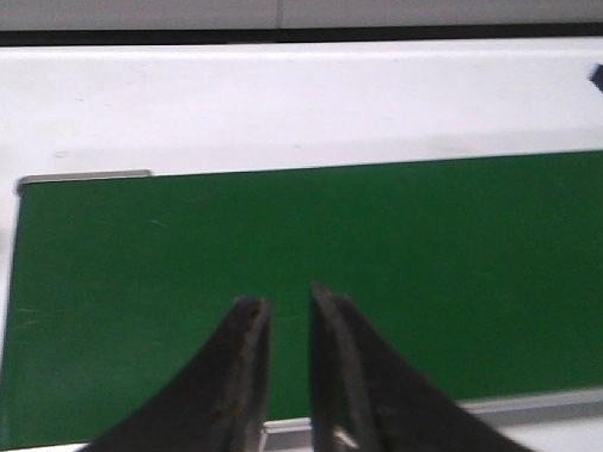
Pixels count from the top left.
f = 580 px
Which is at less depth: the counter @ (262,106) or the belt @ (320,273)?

The belt is in front.

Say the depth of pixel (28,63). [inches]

It's roughly 18.8 in from the lens.

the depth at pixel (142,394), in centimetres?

Approximately 29.0 cm.

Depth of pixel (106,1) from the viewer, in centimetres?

46.4 cm or so.

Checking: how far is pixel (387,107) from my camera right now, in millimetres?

Roughly 490 mm from the viewpoint.

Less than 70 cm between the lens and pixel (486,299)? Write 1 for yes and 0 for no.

1

